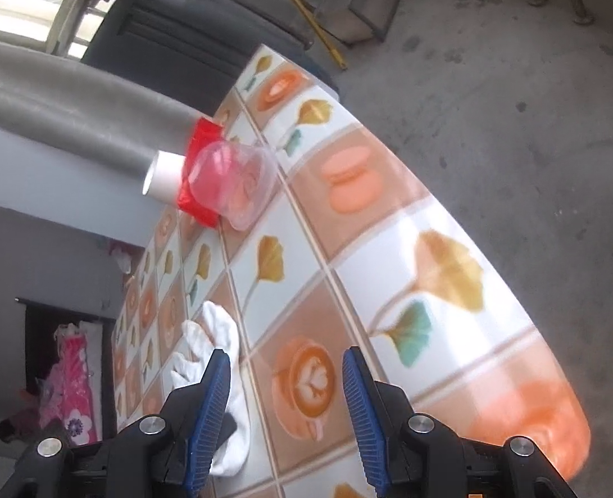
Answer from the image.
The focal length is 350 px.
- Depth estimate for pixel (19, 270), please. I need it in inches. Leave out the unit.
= 58.7
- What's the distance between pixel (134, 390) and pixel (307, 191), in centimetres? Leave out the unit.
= 42.2
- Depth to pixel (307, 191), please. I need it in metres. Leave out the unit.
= 0.228
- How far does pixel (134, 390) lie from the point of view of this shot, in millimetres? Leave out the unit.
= 447
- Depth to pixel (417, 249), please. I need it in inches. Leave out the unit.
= 6.1
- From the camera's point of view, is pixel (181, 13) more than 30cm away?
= Yes.
